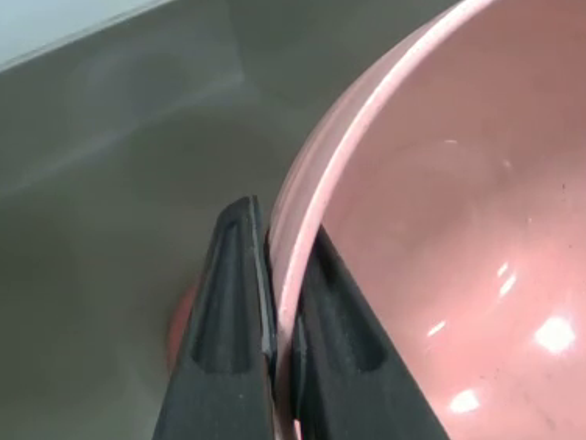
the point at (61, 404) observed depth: 314 mm
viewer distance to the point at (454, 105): 145 mm
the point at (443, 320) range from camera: 167 mm
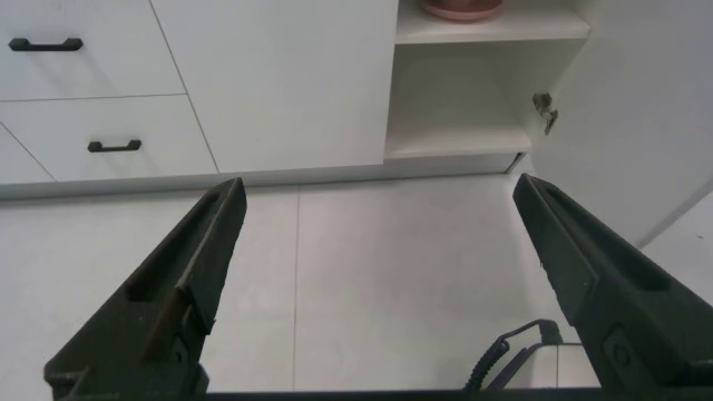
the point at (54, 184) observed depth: 861 mm
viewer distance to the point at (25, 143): 714 mm
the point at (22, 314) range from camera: 716 mm
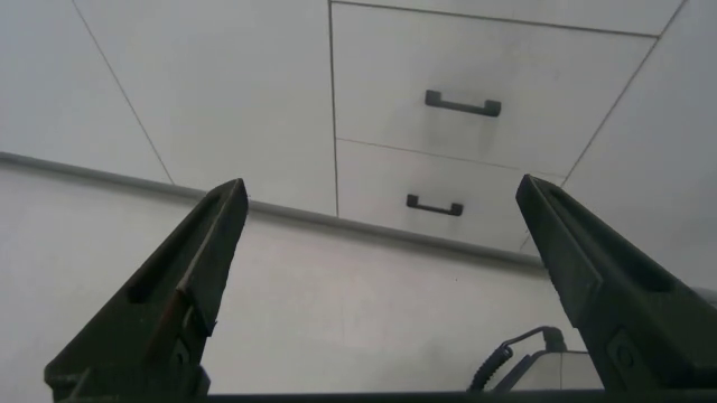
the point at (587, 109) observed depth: 457 mm
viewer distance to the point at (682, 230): 585 mm
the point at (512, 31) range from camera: 405 mm
